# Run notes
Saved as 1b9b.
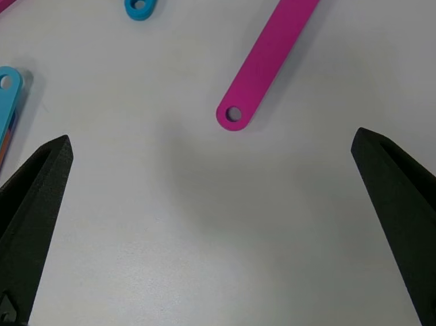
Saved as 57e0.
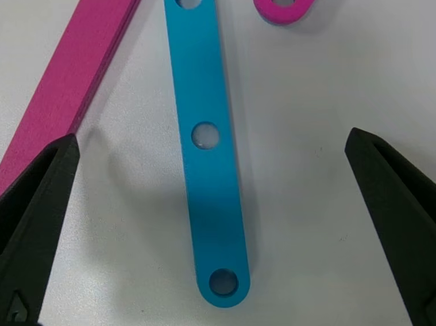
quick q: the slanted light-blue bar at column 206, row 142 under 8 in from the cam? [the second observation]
yep
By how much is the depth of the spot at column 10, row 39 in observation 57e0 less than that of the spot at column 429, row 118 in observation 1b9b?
3.5 in
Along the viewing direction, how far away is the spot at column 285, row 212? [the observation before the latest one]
about 8.6 in
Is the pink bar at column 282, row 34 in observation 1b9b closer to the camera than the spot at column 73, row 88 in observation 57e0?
nope
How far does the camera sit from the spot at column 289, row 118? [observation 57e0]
about 5.4 in
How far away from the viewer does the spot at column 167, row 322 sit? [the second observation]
about 5.2 in
